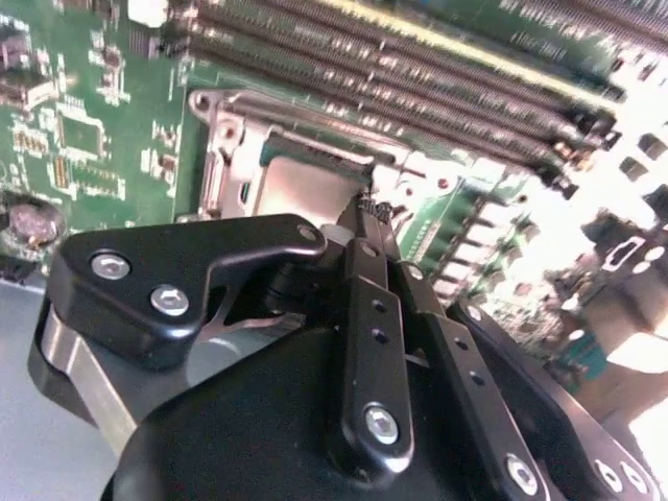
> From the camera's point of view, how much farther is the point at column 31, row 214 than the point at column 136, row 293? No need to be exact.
4 inches
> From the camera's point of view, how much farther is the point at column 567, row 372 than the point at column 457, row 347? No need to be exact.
5 inches
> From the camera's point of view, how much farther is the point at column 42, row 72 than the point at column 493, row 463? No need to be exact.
3 inches
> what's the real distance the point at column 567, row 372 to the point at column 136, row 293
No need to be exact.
9 inches
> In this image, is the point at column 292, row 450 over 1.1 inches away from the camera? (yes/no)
yes
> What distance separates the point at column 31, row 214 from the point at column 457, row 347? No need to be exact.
7 inches
